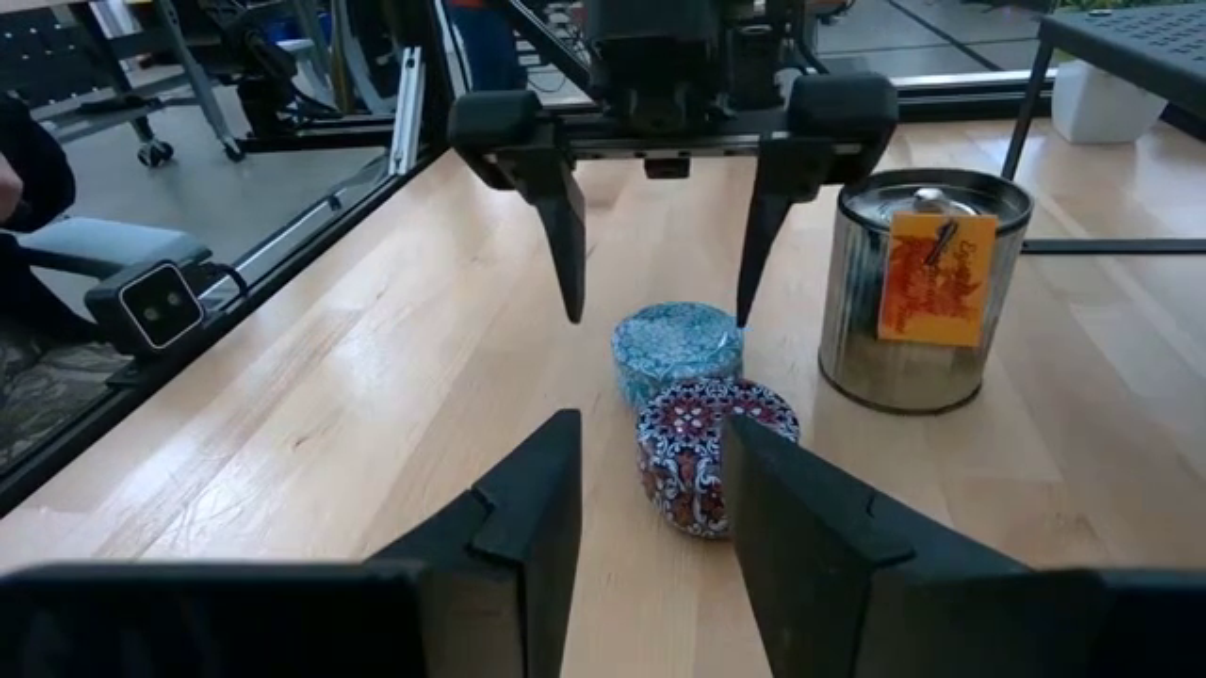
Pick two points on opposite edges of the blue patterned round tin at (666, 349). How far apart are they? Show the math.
True span ≈ 5.8 cm
Edge pixels: (616, 366), (736, 327)
Apparent span = sqrt((736 - 616)^2 + (366 - 327)^2) = 126 px
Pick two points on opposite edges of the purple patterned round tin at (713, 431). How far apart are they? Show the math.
True span ≈ 6.2 cm
Edge pixels: (657, 507), (751, 382)
Apparent span = sqrt((751 - 657)^2 + (507 - 382)^2) = 156 px
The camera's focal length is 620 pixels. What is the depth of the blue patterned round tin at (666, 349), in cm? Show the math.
Distance = focal length * true span / apparent span = 620 * 5.8 / 126 = 28.5 cm
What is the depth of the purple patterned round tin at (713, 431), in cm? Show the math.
Distance = focal length * true span / apparent span = 620 * 6.2 / 156 = 24.6 cm
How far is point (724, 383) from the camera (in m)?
0.250
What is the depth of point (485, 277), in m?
0.439
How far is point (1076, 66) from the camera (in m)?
0.512
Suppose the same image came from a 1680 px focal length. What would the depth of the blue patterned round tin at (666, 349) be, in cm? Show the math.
Distance = focal length * true span / apparent span = 1680 * 5.8 / 126 = 77.3 cm
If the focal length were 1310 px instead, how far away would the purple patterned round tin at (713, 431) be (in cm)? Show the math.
Distance = focal length * true span / apparent span = 1310 * 6.2 / 156 = 52.1 cm
